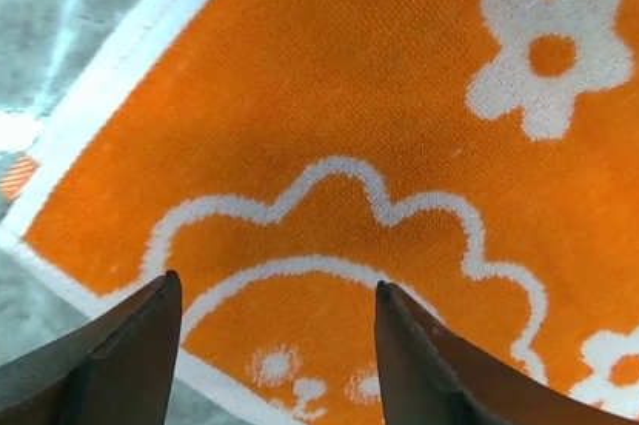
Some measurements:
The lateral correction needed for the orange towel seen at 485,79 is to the right.
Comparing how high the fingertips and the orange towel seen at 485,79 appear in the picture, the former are lower.
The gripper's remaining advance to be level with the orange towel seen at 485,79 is 6.4 cm.
